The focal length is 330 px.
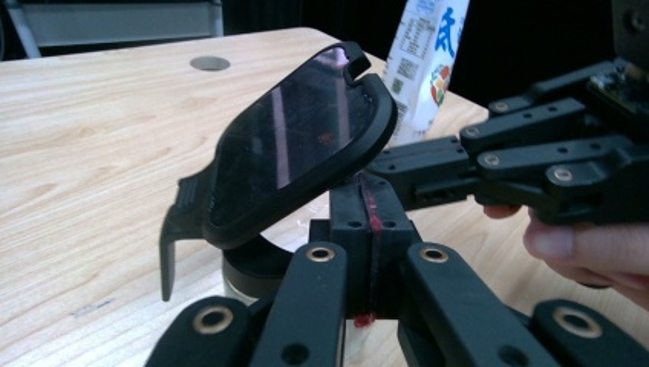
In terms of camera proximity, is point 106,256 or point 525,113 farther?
point 106,256

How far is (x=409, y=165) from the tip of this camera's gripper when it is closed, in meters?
0.029

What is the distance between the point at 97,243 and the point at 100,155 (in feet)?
0.312

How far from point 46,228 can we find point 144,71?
0.243 meters

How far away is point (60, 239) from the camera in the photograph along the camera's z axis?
202 mm

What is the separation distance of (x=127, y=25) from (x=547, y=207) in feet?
5.424

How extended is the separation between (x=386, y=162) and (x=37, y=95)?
14.16 inches

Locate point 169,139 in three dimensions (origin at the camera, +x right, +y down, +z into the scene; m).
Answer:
(-0.137, -0.039, 0.294)

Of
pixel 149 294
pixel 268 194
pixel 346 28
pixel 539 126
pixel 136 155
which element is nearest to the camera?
pixel 268 194

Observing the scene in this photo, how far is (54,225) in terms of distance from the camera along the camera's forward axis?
0.686 feet

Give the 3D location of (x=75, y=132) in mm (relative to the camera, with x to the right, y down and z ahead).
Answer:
(-212, -44, 282)

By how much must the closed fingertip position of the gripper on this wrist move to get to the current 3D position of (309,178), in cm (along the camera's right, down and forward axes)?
(-1.4, -0.8, -1.8)

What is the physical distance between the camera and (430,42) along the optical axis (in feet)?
0.921

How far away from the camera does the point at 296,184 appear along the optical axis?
0.101 meters

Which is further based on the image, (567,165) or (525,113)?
(525,113)

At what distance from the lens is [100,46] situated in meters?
1.350

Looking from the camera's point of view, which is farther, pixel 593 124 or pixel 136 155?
pixel 136 155

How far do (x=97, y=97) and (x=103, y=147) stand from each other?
92mm

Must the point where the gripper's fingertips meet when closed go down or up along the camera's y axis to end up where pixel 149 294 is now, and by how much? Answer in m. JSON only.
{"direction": "down", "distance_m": 0.056}

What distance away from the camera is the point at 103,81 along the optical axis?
0.354m

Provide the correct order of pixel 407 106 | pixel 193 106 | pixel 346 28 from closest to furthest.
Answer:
pixel 407 106 < pixel 193 106 < pixel 346 28

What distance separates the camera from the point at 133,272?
0.633 ft

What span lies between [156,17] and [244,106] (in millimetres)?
1354

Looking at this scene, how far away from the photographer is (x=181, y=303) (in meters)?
0.183

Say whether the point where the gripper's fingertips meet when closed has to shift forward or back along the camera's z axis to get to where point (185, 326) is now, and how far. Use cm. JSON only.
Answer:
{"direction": "back", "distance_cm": 5.4}

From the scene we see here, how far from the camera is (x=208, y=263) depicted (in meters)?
0.205

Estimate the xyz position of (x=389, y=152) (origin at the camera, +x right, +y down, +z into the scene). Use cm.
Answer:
(2.7, -1.3, 13.7)
